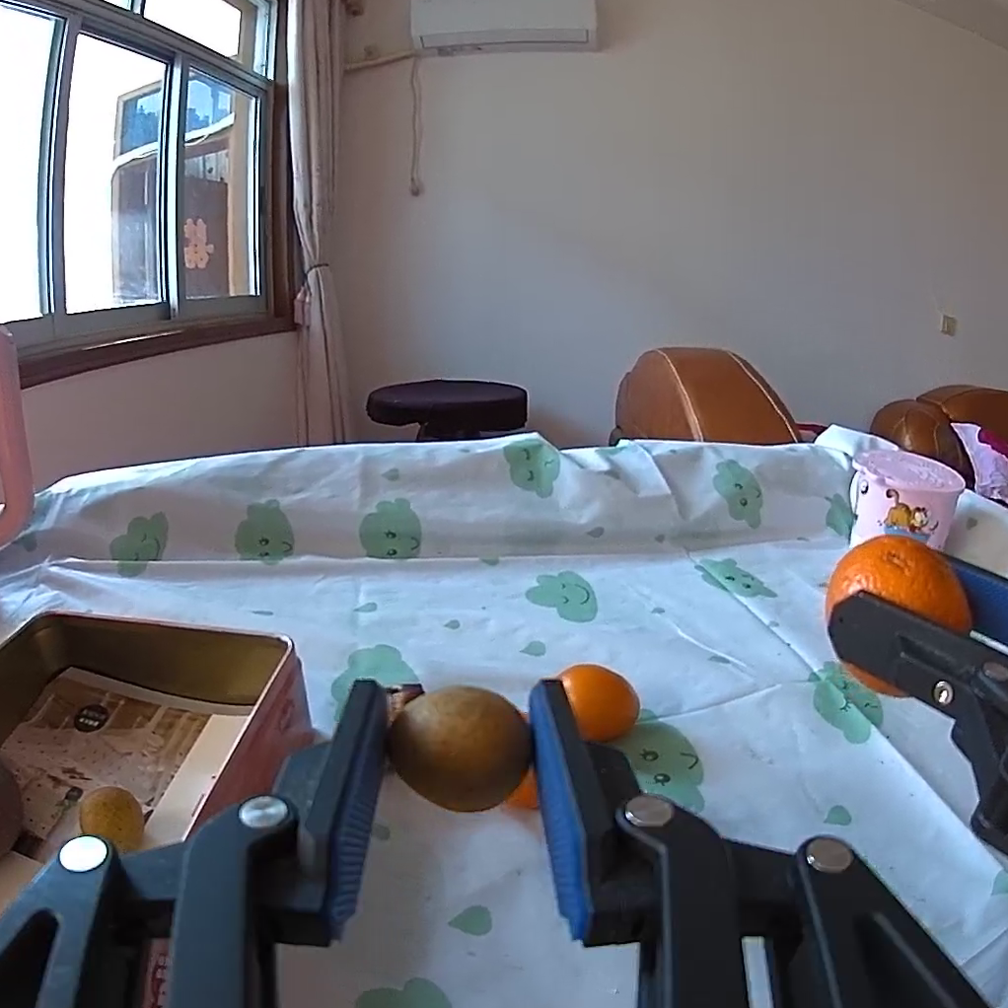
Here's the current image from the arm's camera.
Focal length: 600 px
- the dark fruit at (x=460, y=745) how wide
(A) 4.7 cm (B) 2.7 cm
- B
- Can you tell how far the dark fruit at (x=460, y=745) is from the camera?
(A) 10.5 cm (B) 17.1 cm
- A
